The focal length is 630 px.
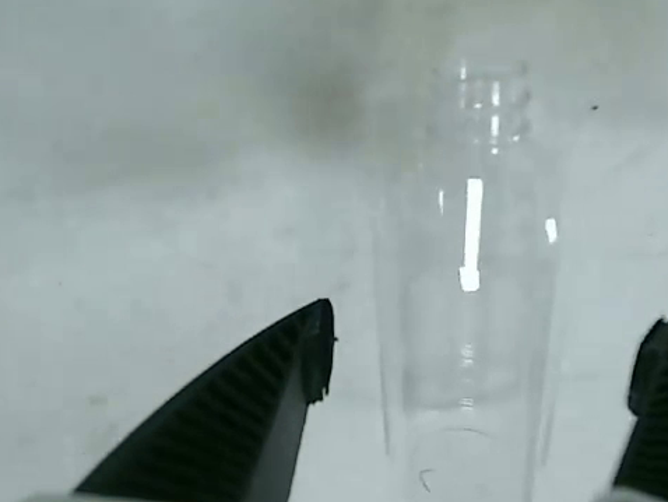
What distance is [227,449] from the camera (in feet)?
0.308

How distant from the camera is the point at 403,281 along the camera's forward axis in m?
0.172

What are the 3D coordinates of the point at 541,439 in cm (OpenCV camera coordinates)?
(6.8, 6.2, 20.7)

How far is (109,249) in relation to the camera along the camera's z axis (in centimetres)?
16.1

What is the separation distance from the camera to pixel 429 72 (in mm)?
142

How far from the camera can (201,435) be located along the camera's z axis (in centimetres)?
9.6

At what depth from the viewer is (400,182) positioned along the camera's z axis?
0.156 metres

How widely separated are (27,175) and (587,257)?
144 millimetres

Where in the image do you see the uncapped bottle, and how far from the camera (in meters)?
(474,358), 0.188 meters

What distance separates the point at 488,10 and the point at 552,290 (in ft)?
0.264

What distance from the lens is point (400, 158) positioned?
0.153 meters

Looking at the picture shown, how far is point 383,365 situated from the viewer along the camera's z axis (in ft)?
0.614

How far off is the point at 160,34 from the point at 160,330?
0.079 metres

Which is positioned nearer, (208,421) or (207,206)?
(208,421)

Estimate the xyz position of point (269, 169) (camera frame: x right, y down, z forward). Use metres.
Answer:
(-0.016, -0.020, 0.153)

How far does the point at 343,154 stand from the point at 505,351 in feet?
0.264

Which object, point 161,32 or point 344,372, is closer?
point 161,32
